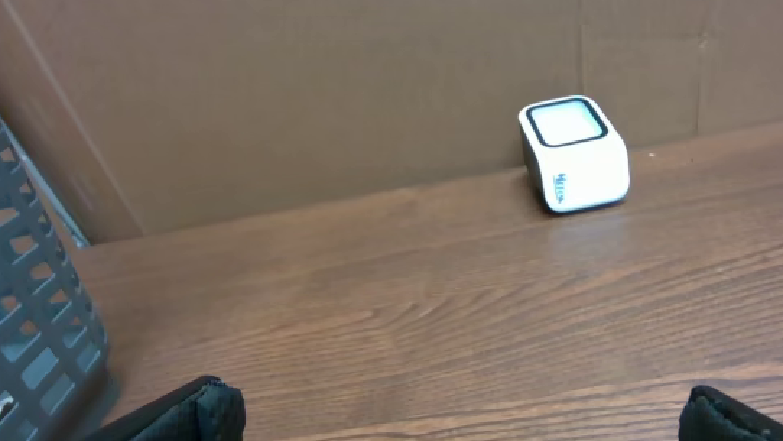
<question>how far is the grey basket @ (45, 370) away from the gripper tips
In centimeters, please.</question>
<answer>33.1 centimeters</answer>
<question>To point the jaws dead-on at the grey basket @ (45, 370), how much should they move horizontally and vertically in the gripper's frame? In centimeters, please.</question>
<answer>26.0 centimeters to the left, 13.2 centimeters down</answer>
